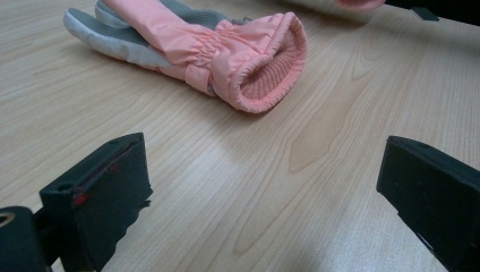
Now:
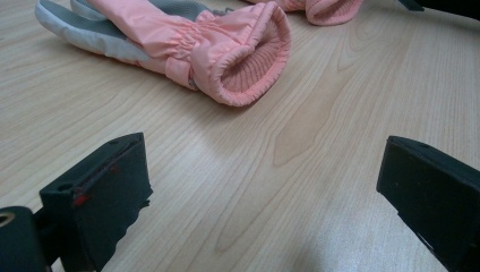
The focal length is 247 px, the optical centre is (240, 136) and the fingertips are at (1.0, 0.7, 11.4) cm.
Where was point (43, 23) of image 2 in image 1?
[70, 30]
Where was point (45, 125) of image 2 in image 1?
[71, 127]
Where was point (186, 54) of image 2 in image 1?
[206, 62]
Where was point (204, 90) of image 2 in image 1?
[222, 96]
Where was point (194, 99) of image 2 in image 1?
[211, 105]
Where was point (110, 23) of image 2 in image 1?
[133, 31]
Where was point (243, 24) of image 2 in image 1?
[262, 34]
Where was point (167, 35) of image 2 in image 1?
[188, 43]
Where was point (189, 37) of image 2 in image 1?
[209, 46]
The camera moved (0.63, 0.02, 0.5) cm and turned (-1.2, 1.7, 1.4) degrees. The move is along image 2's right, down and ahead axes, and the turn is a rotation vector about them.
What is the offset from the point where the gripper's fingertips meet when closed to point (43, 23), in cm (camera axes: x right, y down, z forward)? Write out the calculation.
Same point in image 1: (70, 30)
Lens distortion: small
Without the rotation = (70, 30) rotated by (1.2, -1.7, -1.4) degrees = (55, 26)
Parallax in x = 55 - 43 = 12 px
Pixels from centre = 55 - 240 = -185 px
Depth = (focal length * move right - pixels from centre * move ahead) / parallax = (247 * 0.63 - (-185) * 0.5) / 12 = (155.61 - (-92.5)) / 12 = 248.11 / 12 = 20.7 cm
Right of the camera ~ -16.7 cm
Down from the camera ~ -9.6 cm
Offset = (right, down, depth) - fingertips = (-16.7, -9.6, 20.7) - (1.0, 0.7, 11.4) = (-17.7, -10.3, 9.3) cm
Between the fingers? no
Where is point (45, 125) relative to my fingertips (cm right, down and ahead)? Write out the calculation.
Same point in image 1: (71, 127)
Lens distortion: small
Without the rotation = (71, 127) rotated by (1.2, -1.7, -1.4) degrees = (60, 126)
Parallax in x = 60 - 45 = 15 px
Pixels from centre = 60 - 240 = -180 px
Depth = (focal length * move right - pixels from centre * move ahead) / parallax = (247 * 0.63 - (-180) * 0.5) / 15 = (155.61 - (-90)) / 15 = 245.61 / 15 = 16.4 cm
Right of the camera ~ -13.1 cm
Down from the camera ~ -0.7 cm
Offset = (right, down, depth) - fingertips = (-13.1, -0.7, 16.4) - (1.0, 0.7, 11.4) = (-14.1, -1.4, 5.0) cm
Between the fingers? no
